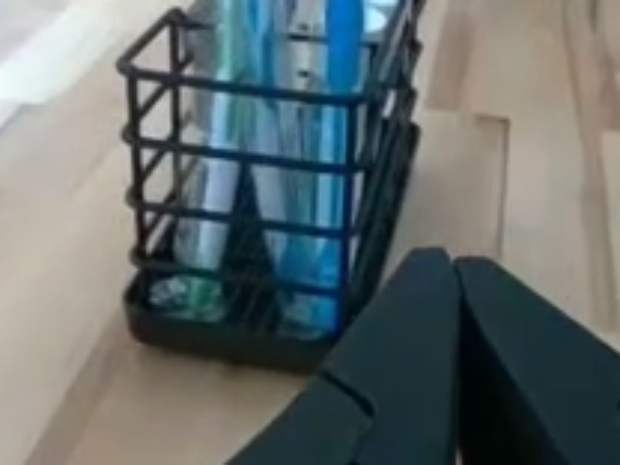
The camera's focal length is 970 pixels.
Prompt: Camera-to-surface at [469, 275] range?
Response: ~100 mm

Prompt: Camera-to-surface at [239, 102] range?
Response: ~296 mm

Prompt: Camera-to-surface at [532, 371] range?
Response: ~78 mm

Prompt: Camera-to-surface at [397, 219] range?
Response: ~416 mm

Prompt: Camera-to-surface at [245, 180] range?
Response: ~318 mm

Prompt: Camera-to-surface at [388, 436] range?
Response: ~67 mm

